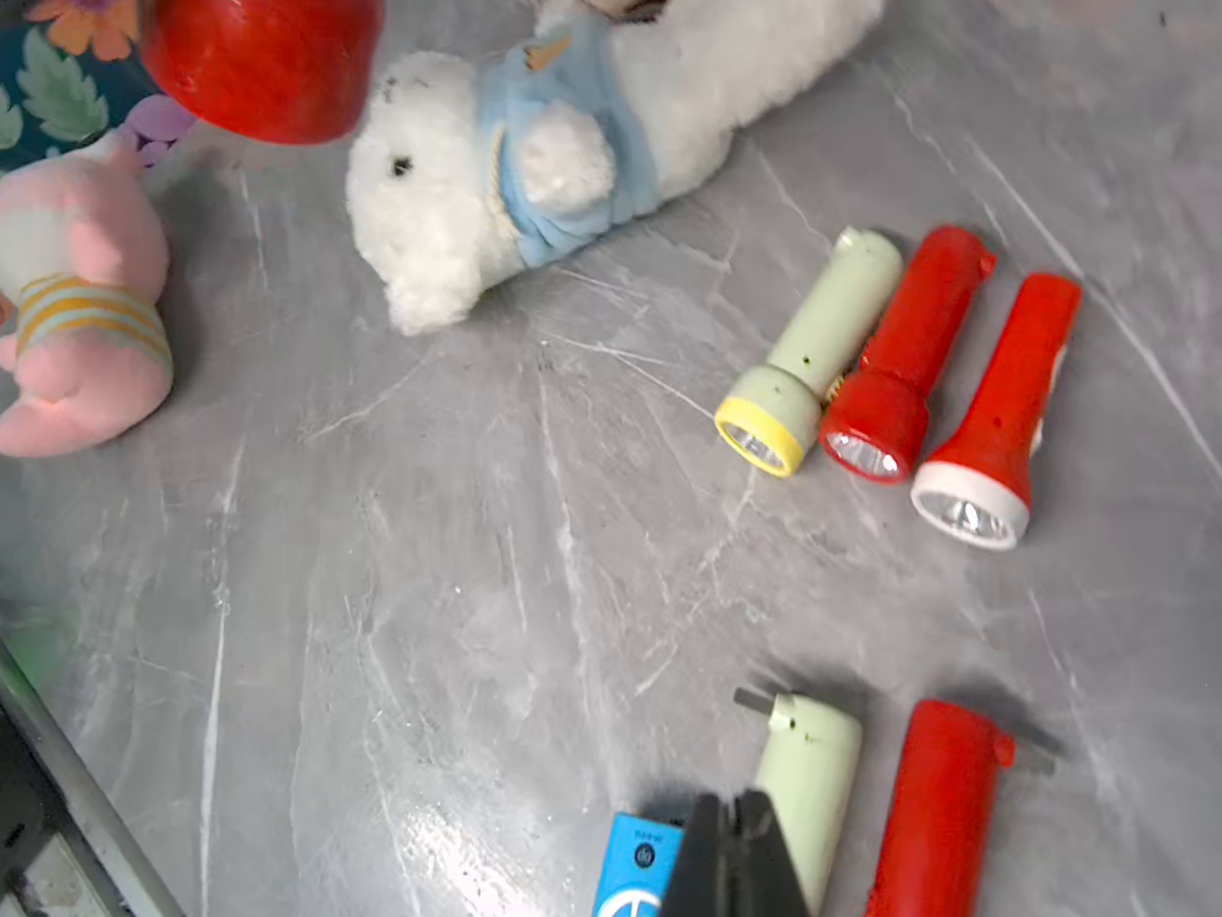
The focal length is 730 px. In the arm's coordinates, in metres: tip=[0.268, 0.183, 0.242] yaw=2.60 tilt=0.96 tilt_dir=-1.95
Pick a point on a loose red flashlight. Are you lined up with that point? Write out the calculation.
Loose red flashlight: at (936, 855)
Spot straight below the gripper: (842, 830)
Error right in the picture ≈ 0.032 m
Error up in the picture ≈ -0.007 m
Picture right, in the arm's axes = (cos(yaw), sin(yaw)) = (cos(2.60), sin(2.60)) = (-0.857, 0.516)
Picture up, in the arm's axes = (-sin(yaw), cos(yaw)) = (-0.516, -0.857)
Move = error right × picture right + error up × picture up = 0.032 × (-0.857, 0.516) + (-0.007) × (-0.516, -0.857) = (-0.024, 0.023) m
Target = tip + move = (0.268, 0.183) + (-0.024, 0.023) = (0.244, 0.206) m
Distance to move = √((-0.024)² + 0.023²) = 0.033 m
Lined up (within 0.02 m)? 0.033 ≥ 0.02, so no
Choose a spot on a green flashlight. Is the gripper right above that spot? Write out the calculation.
Green flashlight: at (811, 790)
Spot straight below the gripper: (842, 830)
Error right in the picture ≈ -0.009 m
Error up in the picture ≈ 0.012 m
Picture right, in the arm's axes = (cos(yaw), sin(yaw)) = (cos(2.60), sin(2.60)) = (-0.857, 0.516)
Picture up, in the arm's axes = (-sin(yaw), cos(yaw)) = (-0.516, -0.857)
Move = error right × picture right + error up × picture up = -0.009 × (-0.857, 0.516) + 0.012 × (-0.516, -0.857) = (0.002, -0.015) m
Target = tip + move = (0.268, 0.183) + (0.002, -0.015) = (0.270, 0.168) m
Distance to move = √(0.002² + (-0.015)²) = 0.015 m
Lined up (within 0.02 m)? 0.015 < 0.02, so yes
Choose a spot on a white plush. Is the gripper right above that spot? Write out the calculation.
White plush: at (541, 156)
Spot straight below the gripper: (842, 830)
Error right in the picture ≈ -0.102 m
Error up in the picture ≈ 0.237 m
Picture right, in the arm's axes = (cos(yaw), sin(yaw)) = (cos(2.60), sin(2.60)) = (-0.857, 0.516)
Picture up, in the arm's axes = (-sin(yaw), cos(yaw)) = (-0.516, -0.857)
Move = error right × picture right + error up × picture up = -0.102 × (-0.857, 0.516) + 0.237 × (-0.516, -0.857) = (-0.035, -0.256) m
Target = tip + move = (0.268, 0.183) + (-0.035, -0.256) = (0.233, -0.073) m
Distance to move = √((-0.035)² + (-0.256)²) = 0.258 m
Lined up (within 0.02 m)? 0.258 ≥ 0.02, so no
